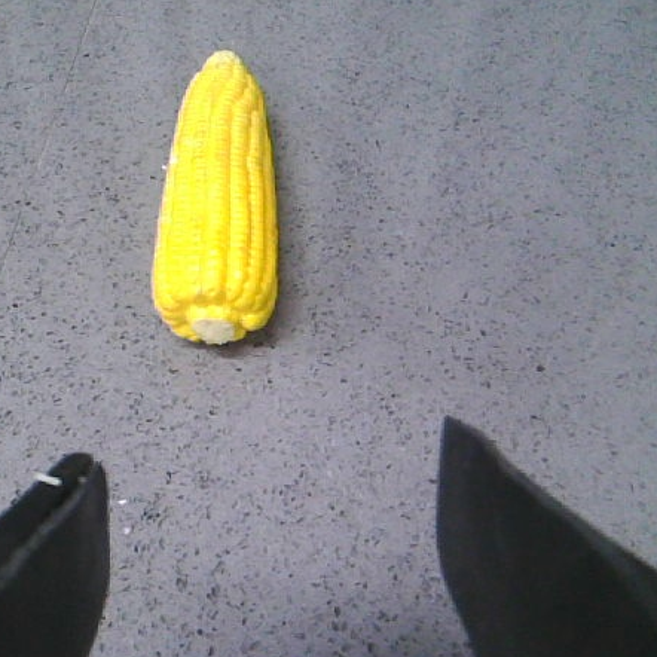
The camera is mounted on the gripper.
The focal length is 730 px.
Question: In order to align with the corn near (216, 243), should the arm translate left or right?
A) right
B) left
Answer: B

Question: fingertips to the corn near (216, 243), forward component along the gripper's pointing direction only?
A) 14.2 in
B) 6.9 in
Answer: B

